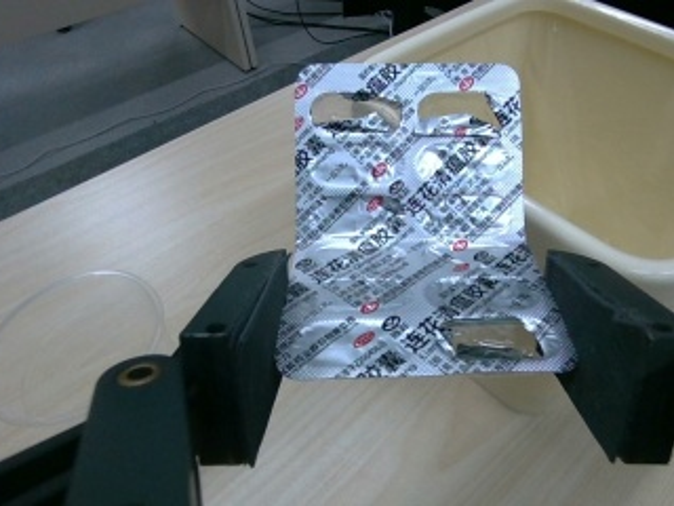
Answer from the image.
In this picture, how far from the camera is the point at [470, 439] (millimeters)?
The camera is 244 millimeters from the point at [470, 439].
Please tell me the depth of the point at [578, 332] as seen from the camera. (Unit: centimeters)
8 centimeters.
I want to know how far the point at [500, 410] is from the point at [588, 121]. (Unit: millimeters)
It's about 182 millimeters.
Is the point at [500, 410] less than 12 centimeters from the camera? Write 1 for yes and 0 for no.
0
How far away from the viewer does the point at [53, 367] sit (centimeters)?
About 30 centimeters.
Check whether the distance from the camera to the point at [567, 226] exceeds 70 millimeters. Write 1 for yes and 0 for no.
1
